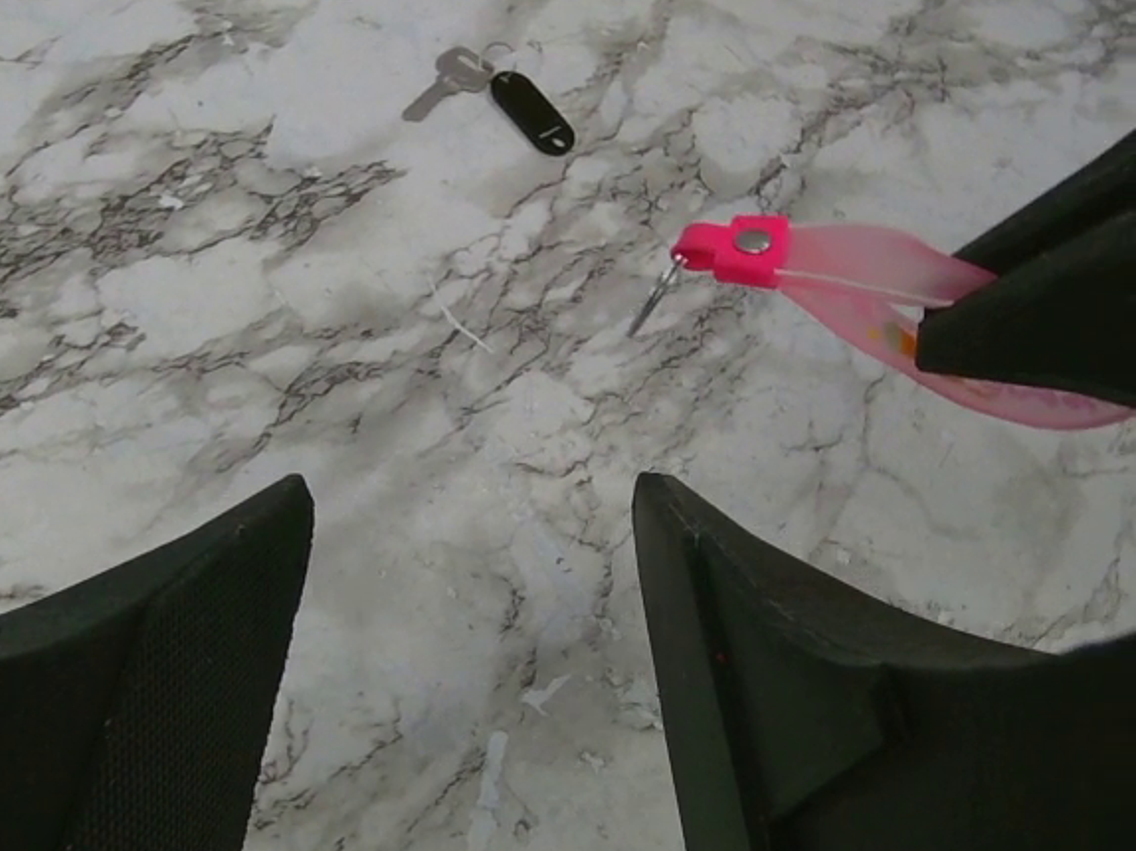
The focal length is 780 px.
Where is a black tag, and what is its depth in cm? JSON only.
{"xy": [517, 97], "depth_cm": 34.7}
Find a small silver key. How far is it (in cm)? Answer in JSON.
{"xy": [460, 70], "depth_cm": 35.0}
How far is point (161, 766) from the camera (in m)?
0.08
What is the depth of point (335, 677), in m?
0.24
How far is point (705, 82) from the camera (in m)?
0.39
